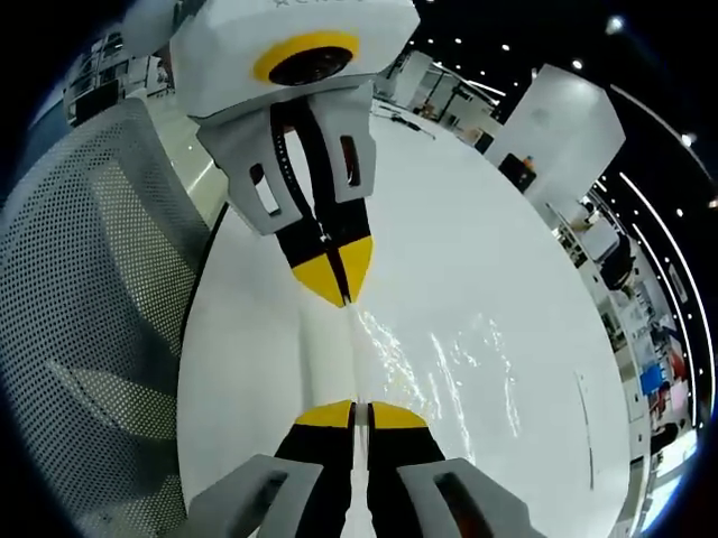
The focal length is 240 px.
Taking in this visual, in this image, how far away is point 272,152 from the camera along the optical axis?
0.302 feet

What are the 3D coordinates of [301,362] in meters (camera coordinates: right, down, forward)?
(-0.045, 0.060, 0.169)

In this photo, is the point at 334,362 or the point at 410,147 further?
the point at 410,147

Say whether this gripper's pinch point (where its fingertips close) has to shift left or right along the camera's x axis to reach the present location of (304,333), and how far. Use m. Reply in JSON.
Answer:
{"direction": "left", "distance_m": 0.056}

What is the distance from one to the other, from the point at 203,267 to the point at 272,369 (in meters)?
0.114

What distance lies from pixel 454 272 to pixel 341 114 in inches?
10.46

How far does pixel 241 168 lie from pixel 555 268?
0.823 meters

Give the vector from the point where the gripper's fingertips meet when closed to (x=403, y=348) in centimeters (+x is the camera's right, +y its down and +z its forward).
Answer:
(2.8, 0.4, 8.1)

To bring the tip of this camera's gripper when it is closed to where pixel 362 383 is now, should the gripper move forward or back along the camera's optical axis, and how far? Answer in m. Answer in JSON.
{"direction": "forward", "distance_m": 0.048}

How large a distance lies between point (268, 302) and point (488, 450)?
25.9cm

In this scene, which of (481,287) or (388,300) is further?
(481,287)

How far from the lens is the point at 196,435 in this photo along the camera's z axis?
4.18 inches

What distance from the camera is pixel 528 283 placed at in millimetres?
396

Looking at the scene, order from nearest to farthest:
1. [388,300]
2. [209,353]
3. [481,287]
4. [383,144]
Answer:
[209,353] → [388,300] → [481,287] → [383,144]

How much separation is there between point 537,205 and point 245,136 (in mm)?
2428

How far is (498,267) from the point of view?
0.371 m

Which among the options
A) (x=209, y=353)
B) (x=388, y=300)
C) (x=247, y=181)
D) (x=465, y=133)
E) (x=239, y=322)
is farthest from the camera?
(x=465, y=133)

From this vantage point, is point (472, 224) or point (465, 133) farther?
point (465, 133)

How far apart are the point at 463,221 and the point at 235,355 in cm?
43.7

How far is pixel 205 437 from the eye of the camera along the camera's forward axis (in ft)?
0.355

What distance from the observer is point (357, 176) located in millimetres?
113

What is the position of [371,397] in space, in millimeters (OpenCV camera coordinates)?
(9, 90, 172)

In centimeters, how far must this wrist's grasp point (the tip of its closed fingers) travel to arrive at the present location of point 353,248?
7.8

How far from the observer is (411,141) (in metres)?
0.664

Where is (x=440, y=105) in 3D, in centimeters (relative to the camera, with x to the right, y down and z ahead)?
(172.7, -385.5, 381.1)

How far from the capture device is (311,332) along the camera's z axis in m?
0.187

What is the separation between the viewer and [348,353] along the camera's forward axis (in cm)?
18.8
